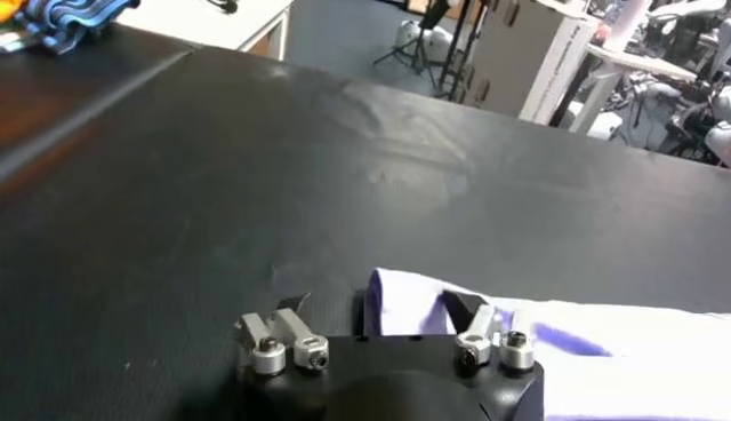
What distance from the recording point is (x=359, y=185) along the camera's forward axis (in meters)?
0.34

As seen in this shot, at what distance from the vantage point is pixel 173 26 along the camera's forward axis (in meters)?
0.56

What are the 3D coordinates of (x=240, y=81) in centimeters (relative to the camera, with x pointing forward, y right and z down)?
(44.7, -15.1, -15.5)

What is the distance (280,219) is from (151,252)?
8.7cm

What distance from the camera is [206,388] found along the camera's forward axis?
179mm

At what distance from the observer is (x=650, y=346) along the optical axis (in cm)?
24.7

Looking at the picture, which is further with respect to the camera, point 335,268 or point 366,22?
point 366,22

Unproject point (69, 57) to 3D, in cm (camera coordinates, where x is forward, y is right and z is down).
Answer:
(40.2, -32.2, -16.6)

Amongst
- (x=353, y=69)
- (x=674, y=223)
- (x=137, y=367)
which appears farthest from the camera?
(x=353, y=69)

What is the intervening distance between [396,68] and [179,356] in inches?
134.26

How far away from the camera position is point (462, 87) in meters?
1.90

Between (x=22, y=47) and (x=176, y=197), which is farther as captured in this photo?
(x=22, y=47)

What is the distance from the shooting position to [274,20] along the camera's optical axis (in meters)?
0.82

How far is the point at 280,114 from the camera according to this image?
405 mm

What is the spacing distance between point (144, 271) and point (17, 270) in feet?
0.20

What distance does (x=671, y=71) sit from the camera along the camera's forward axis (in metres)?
1.22

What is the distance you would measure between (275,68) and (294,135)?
0.18 meters

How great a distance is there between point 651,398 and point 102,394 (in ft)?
0.92

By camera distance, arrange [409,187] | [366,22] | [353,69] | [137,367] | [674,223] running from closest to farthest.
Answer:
[137,367] < [409,187] < [674,223] < [353,69] < [366,22]

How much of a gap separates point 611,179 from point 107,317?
1.723ft

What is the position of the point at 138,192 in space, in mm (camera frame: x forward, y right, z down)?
(269, -164, -14)

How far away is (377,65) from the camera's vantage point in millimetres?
3246

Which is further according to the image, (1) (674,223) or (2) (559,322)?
(1) (674,223)
